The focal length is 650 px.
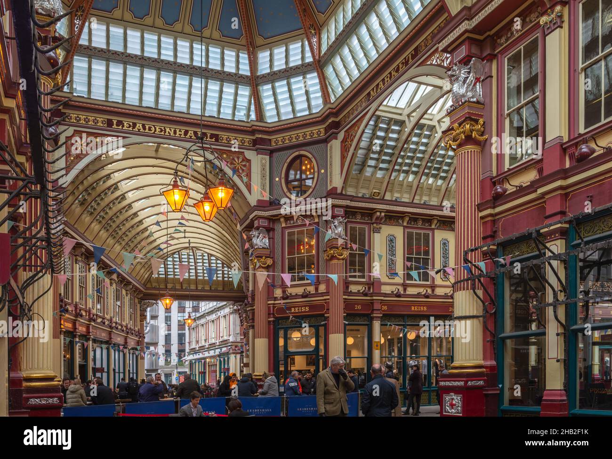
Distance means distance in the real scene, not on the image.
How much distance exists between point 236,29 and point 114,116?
6366mm

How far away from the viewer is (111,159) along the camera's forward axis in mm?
25453

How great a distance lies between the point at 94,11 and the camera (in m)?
24.9

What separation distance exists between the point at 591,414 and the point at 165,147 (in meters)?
20.8

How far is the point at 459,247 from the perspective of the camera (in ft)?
42.6

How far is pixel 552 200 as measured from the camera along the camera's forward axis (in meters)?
10.6

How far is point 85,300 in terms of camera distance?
29.9m

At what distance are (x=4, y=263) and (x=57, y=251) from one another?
6225 mm

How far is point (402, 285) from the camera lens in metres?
26.0

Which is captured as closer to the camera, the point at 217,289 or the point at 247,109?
the point at 247,109

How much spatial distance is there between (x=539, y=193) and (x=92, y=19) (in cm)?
1992

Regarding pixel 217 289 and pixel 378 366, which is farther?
pixel 217 289

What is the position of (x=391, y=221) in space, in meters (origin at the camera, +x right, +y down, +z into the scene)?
(3.50, -0.34, 26.45)

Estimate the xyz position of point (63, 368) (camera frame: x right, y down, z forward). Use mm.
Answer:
(-9828, 5624, 26328)

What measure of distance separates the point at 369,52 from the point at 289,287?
939 centimetres

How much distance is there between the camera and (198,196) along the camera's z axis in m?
37.8

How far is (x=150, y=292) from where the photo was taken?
159ft

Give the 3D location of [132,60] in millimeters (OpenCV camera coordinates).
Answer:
(-6796, -6640, 25469)

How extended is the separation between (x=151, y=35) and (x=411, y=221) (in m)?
12.9

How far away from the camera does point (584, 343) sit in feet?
32.6
